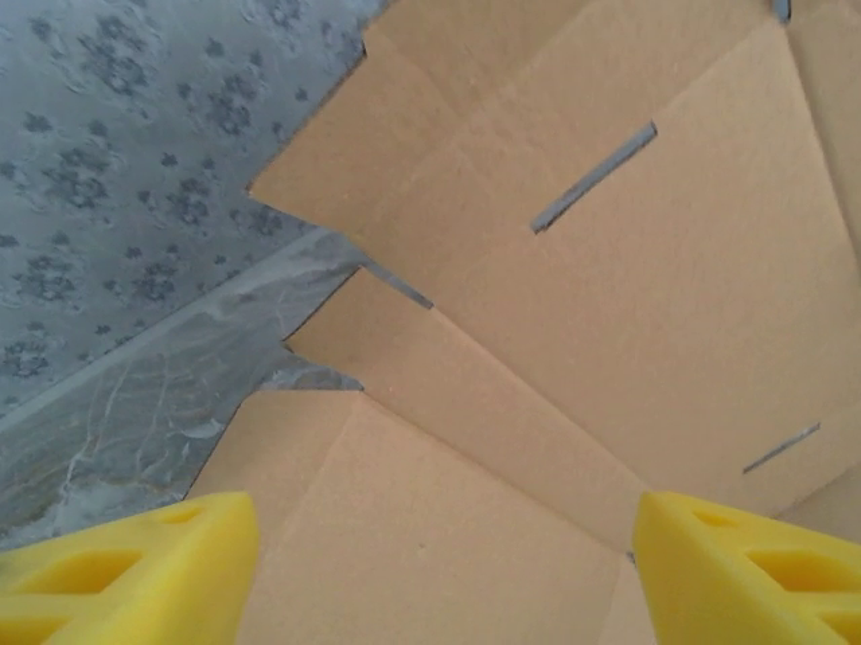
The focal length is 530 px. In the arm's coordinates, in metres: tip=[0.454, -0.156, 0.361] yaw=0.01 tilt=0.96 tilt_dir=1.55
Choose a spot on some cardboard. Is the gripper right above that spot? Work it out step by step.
Cardboard: pixel (662, 339)
Where the gripper would land: (426, 594)
Gap right in the image ≈ 0.119 m
Gap up in the image ≈ 0.112 m
Image right, in the arm's axes = (cos(yaw), sin(yaw)) = (cos(0.01), sin(0.01)) = (1.000, 0.010)
Image up, in the arm's axes = (-sin(yaw), cos(yaw)) = (-0.010, 1.000)
Move = gap right × image right + gap up × image up = 0.119 × (1.000, 0.010) + 0.112 × (-0.010, 1.000) = (0.118, 0.113) m
New position = tip + move = (0.454, -0.156) + (0.118, 0.113) = (0.572, -0.043) m
Distance to move = √(0.118² + 0.113²) = 0.163 m
Lined up (within 0.02 m)? 0.163 ≥ 0.02, so no
